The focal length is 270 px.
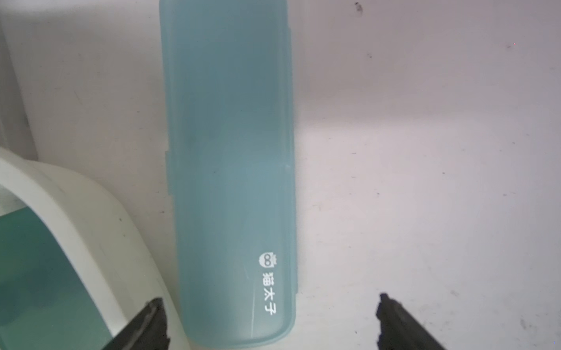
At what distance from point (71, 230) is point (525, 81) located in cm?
27.2

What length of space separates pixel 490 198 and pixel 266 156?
0.161 m

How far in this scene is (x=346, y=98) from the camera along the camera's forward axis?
0.576 ft

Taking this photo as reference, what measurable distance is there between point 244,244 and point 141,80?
4.62 inches

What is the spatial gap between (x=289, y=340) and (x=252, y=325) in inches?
1.21

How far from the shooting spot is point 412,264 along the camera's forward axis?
19.7 cm

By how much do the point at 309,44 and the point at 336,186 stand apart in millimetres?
89

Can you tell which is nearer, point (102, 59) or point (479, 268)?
point (102, 59)

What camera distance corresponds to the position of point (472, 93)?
18.5 cm

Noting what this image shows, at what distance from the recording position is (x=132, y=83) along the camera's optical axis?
0.513ft

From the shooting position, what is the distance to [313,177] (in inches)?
7.10

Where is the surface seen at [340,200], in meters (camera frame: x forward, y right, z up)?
(0.185, 0.041, -0.016)

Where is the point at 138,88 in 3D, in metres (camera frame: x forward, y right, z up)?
(0.157, -0.088, 0.050)

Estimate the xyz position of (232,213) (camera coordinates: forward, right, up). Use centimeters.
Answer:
(17.5, -3.2, -2.4)

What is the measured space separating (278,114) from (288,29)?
5.0 cm

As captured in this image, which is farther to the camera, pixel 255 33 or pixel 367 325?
pixel 367 325

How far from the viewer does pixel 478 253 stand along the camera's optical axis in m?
0.201

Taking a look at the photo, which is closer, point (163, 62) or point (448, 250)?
point (163, 62)

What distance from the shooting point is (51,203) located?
8.9 centimetres

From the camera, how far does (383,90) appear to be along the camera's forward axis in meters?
0.178

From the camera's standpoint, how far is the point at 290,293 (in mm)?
189
